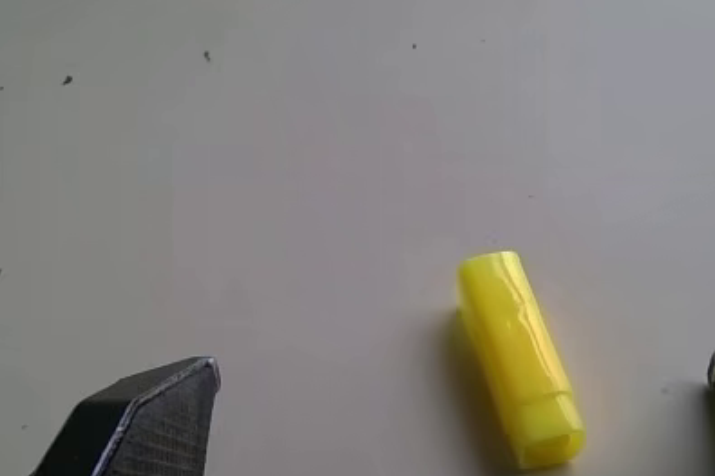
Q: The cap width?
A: approximately 0.4 inches
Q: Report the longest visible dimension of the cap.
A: approximately 1.2 inches
